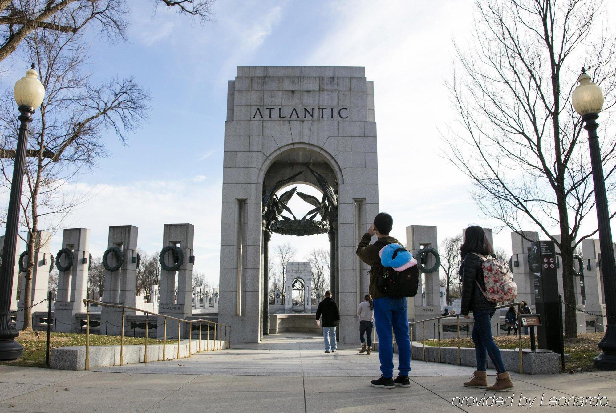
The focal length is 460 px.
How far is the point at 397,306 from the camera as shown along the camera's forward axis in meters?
4.99

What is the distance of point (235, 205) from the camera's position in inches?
627

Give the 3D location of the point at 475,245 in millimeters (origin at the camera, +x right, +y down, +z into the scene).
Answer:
(1837, 428, 5094)

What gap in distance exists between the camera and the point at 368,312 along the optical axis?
11.8m

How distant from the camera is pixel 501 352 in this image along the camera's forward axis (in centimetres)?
688

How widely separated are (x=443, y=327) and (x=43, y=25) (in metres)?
17.7

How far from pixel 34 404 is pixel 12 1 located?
9.14m

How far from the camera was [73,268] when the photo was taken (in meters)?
21.8

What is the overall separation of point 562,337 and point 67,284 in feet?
71.2

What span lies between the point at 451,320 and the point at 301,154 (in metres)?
9.80

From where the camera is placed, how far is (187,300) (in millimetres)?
19016

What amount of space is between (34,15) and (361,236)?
11.2 metres

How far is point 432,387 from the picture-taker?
5.04 metres

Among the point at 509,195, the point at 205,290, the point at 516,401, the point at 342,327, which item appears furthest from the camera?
the point at 205,290

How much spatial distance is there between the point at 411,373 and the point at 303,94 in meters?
12.3

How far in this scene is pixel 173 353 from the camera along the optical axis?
9.08 m

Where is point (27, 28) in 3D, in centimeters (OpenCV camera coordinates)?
(-585, -373, 970)

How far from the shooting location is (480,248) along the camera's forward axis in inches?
200

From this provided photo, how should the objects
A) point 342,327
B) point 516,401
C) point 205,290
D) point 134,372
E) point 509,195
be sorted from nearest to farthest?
point 516,401 < point 134,372 < point 509,195 < point 342,327 < point 205,290

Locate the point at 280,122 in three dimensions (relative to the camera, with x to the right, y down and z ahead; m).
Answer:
(-0.98, -3.01, 16.52)

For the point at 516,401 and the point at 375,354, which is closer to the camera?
the point at 516,401

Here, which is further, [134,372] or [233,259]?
[233,259]

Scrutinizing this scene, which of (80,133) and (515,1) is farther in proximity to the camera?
(80,133)
